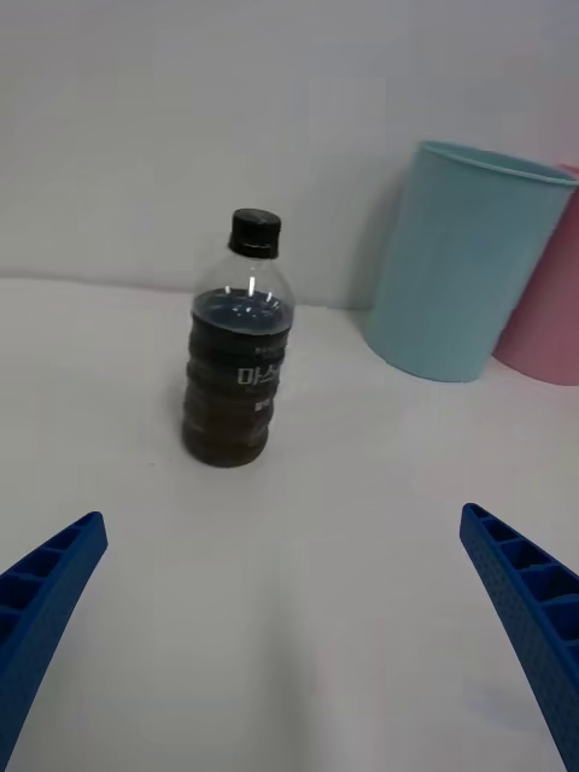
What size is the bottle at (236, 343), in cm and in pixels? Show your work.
Actual span ≈ 18.2 cm
Opposite edges: (215, 465), (261, 210)
Span in pixels = √((261 − 215)² + (465 − 210)²) = 259 px
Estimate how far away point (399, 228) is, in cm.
50.6
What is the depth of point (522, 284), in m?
0.487
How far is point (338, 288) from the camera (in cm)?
63.8
